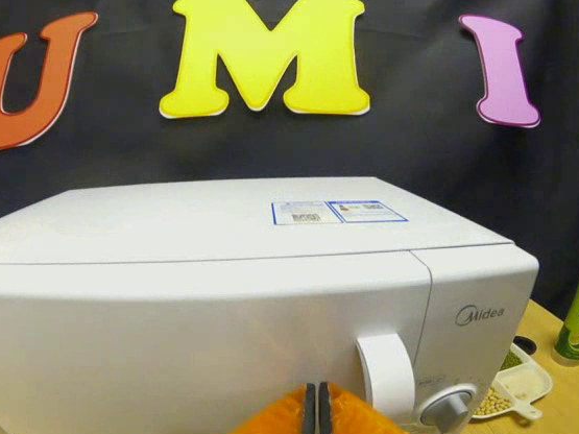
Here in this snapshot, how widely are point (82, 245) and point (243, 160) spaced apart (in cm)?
41.1

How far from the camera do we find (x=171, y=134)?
51.4 centimetres

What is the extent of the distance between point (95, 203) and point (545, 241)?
2.571ft

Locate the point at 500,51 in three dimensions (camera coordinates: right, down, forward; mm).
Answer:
(436, -425, 533)

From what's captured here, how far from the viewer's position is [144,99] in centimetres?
49.1

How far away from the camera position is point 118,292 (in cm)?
11.6

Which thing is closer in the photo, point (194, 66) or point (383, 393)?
point (383, 393)

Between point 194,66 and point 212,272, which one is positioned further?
point 194,66

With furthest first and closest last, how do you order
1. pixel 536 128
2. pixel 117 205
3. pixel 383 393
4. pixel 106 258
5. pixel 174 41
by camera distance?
pixel 536 128, pixel 174 41, pixel 117 205, pixel 106 258, pixel 383 393

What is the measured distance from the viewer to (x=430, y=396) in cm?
15.0

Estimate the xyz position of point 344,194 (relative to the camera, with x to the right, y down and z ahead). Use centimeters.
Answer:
(4.4, -2.1, 26.4)

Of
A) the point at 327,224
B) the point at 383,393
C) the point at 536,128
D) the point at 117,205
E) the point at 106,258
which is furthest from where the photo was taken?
the point at 536,128

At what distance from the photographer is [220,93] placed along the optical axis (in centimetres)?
51.5

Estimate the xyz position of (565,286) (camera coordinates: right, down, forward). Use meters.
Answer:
(0.626, 0.164, 0.551)

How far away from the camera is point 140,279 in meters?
0.12

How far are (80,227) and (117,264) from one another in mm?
81

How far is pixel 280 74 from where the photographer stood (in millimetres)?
525

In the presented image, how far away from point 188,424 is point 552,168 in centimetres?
77.8

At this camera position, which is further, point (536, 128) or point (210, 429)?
point (536, 128)

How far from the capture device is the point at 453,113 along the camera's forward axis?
1.847ft

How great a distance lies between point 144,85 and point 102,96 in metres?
0.08

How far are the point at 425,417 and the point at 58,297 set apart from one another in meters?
0.21

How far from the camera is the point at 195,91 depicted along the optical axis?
0.51 meters
